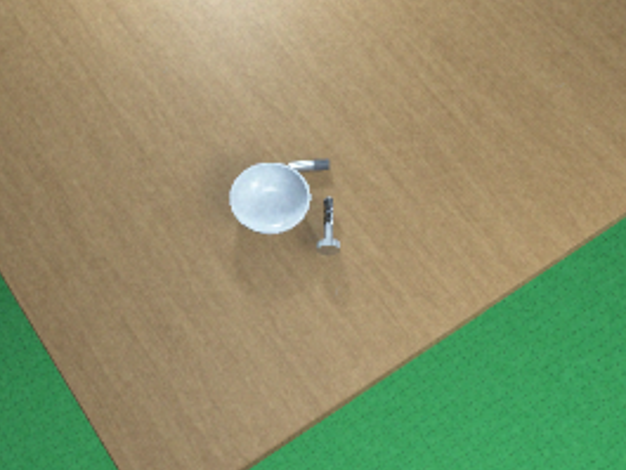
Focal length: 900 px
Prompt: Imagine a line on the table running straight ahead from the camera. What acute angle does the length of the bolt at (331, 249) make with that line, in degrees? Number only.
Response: 1

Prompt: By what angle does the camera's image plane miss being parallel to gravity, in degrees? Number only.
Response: 63

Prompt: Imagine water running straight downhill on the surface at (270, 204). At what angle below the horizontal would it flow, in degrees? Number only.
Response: 0

